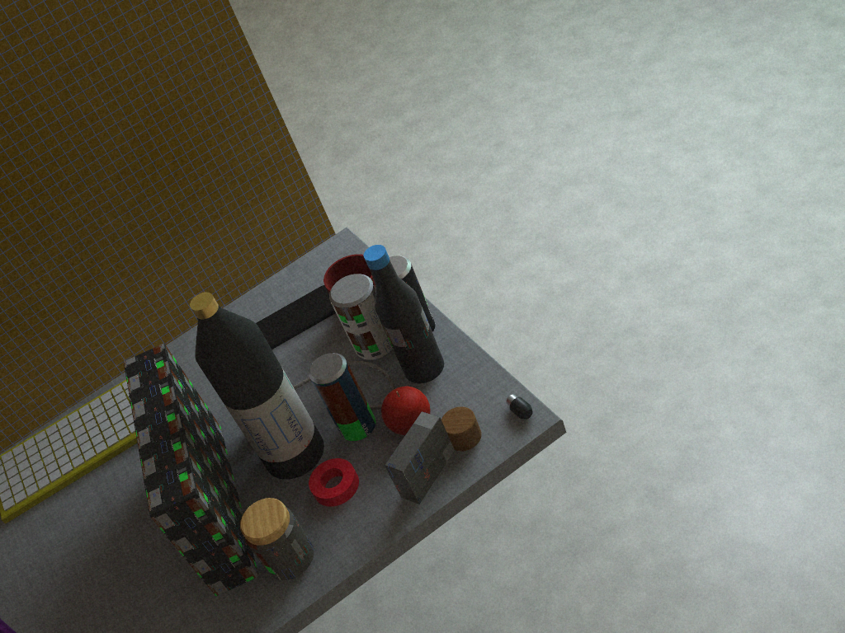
Question: What's the camera's distance to the spot at (75,269)? Reply in plain English.
Answer: The spot at (75,269) lies at roughly 1.73 metres from the camera.

Question: Find the depth of the box @ (187,471). Reply in plain English.
Answer: The estimated depth of the box @ (187,471) from the camera is 1.27 metres.

Question: What's farther from the viewpoint: the spot at (483,542) or the bottle @ (255,390)? Reply in plain English.
Answer: Looking at the spot at (483,542) and the bottle @ (255,390), the one further back is the spot at (483,542).

Question: Which would the camera see as farther away: the spot at (332,372) or the spot at (630,368)? Reply in plain English.
Answer: Comparing the spot at (630,368) and the spot at (332,372), the more distant object is the spot at (630,368).

Question: Please determine how far apart the bottle @ (255,390) and the box @ (187,471) are. Reply in plain English.
Answer: The bottle @ (255,390) and the box @ (187,471) are 0.14 metres apart.

Question: If you measured straight from the spot at (247,395) to the spot at (75,269) with a ruler, what would you get? Reply in plain English.
Answer: Measured point to point, the spot at (247,395) and the spot at (75,269) are 0.55 metres apart.

Question: Quick one: depth of the spot at (224,476)? Reply in plain English.
Answer: The depth at the spot at (224,476) is 1.44 metres.

Question: For the log: distance between the spot at (332,372) and the spot at (229,452)? Reply in plain English.
Answer: Measured in 3D, the distance from the spot at (332,372) to the spot at (229,452) is 0.24 metres.

